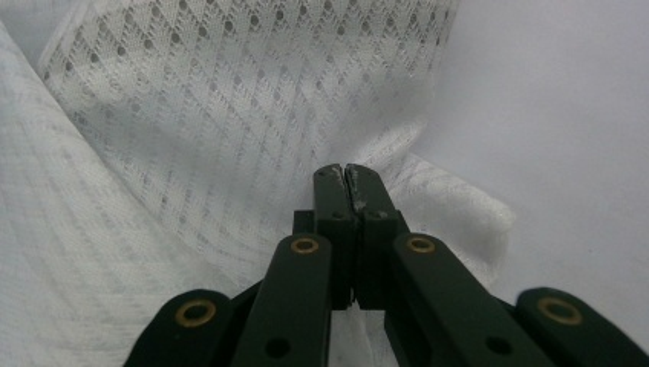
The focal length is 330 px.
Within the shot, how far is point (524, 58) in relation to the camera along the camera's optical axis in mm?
129

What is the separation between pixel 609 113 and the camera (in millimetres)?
116

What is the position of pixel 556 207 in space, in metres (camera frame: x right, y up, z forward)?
(0.075, -0.008, 0.107)

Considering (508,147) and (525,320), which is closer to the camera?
(525,320)

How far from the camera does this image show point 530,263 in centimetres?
10.2

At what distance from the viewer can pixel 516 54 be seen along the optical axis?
0.427ft

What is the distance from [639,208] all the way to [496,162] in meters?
0.043

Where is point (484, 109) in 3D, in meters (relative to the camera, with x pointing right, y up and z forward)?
(0.060, 0.027, 0.123)

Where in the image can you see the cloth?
(190, 115)

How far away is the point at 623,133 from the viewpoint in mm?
113

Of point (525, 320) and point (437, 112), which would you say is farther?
point (437, 112)

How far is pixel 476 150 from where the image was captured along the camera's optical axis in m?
0.117

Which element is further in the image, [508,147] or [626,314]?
[508,147]

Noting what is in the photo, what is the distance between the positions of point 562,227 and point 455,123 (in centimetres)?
4.9

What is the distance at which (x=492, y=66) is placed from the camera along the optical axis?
5.09 inches

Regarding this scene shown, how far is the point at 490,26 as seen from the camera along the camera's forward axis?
0.137m

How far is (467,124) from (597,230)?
52 mm
